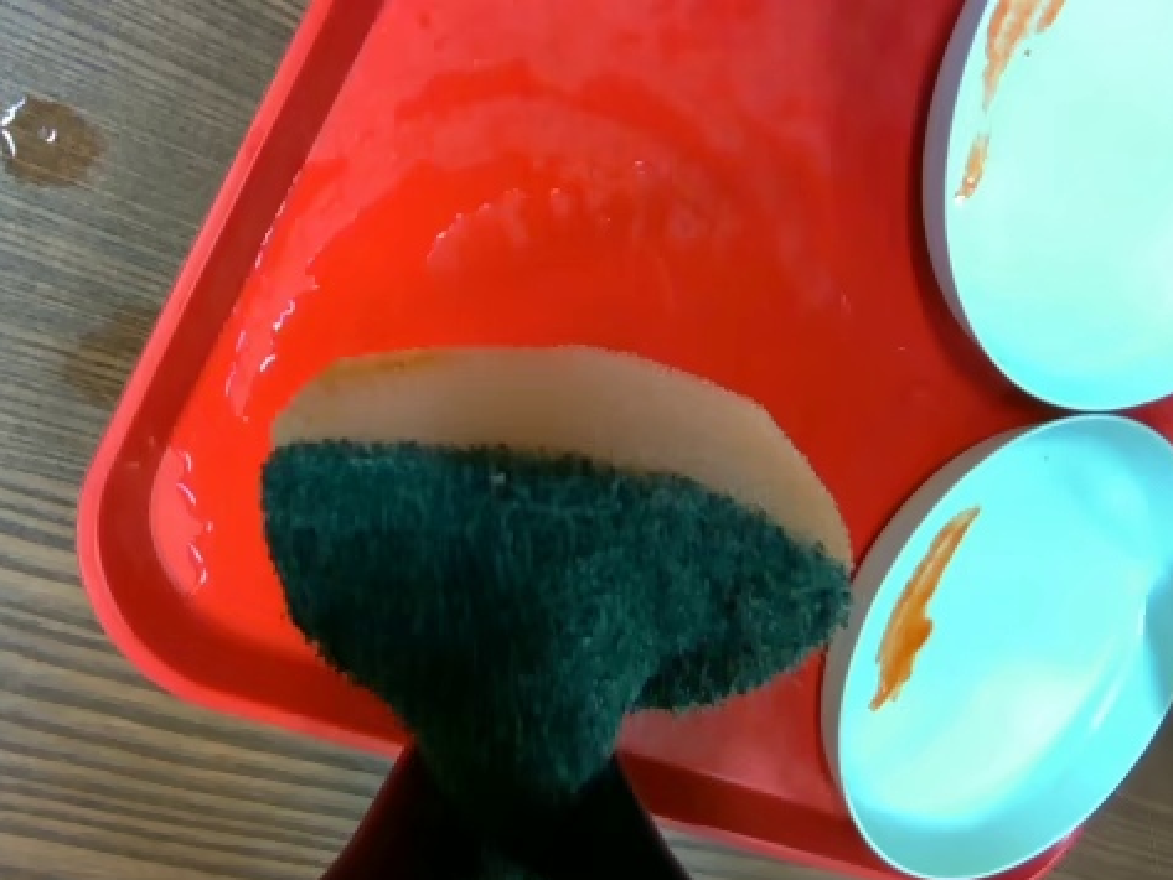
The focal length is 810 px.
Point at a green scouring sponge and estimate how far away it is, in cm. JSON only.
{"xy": [544, 593], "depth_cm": 6.9}
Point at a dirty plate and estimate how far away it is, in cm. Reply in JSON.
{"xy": [990, 727], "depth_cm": 32.7}
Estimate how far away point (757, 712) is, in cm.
28.0
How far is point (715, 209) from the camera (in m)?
0.229
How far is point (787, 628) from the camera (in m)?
0.077
